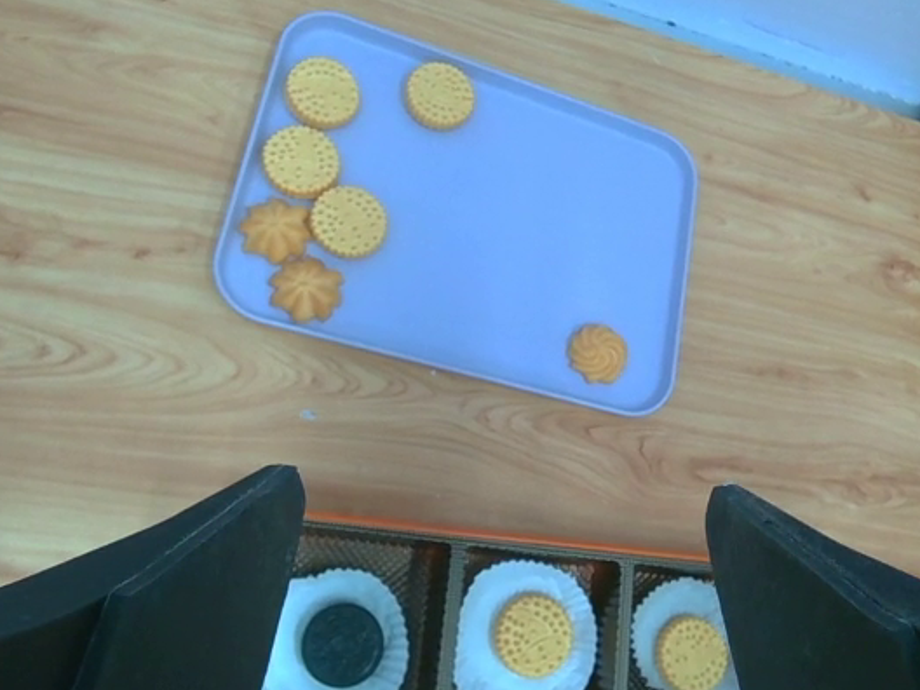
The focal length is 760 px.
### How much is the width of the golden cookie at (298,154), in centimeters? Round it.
5 centimeters.

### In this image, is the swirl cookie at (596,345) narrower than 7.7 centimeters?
Yes.

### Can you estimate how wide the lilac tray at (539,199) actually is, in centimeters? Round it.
31 centimeters.

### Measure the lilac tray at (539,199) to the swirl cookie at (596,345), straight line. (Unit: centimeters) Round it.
11 centimeters.

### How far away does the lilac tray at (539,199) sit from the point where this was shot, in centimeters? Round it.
53 centimeters.

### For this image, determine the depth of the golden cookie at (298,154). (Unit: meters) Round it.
0.47 meters.

